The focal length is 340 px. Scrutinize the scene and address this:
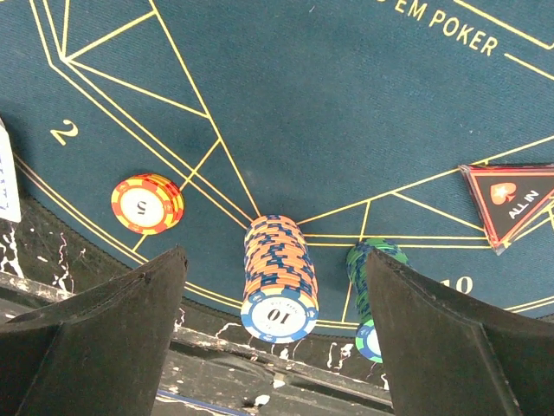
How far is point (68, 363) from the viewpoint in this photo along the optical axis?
6.7 cm

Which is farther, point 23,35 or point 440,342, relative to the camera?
point 23,35

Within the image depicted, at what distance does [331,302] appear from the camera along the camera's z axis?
0.260 metres

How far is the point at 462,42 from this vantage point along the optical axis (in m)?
0.173

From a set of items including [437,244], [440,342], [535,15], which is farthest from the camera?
[437,244]

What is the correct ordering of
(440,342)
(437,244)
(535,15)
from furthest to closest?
(437,244) > (535,15) > (440,342)

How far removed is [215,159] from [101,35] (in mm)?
88

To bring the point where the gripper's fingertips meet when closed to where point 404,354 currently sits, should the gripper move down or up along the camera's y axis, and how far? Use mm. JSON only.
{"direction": "down", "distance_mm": 24}

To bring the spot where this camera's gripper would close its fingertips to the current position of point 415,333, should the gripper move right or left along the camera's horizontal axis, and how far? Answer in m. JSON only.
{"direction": "right", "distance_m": 0.040}

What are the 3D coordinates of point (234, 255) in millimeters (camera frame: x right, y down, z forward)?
(-31, 31, 243)

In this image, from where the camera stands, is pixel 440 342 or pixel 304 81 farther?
pixel 304 81

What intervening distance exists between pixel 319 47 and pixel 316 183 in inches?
3.06

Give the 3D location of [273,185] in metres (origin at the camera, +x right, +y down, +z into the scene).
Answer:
(-0.002, -0.016, 0.216)

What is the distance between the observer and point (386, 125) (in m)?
0.194

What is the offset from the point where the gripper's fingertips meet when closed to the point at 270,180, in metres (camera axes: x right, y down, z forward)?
(-0.003, -0.039, 0.065)

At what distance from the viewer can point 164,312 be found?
0.122m

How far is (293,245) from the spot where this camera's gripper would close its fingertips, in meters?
0.050

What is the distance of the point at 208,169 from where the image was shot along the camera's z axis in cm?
21.2

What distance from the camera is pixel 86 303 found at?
85mm

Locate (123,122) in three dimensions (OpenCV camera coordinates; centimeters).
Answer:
(-9.1, -5.3, 20.0)

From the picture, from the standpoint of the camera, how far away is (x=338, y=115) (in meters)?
0.193

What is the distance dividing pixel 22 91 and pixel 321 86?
0.172 m

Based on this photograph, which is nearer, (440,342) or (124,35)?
(440,342)

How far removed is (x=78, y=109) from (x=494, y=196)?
25.4 centimetres

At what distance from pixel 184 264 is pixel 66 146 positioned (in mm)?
124

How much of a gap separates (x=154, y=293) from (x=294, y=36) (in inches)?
5.59

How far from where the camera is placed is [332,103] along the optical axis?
19.0cm
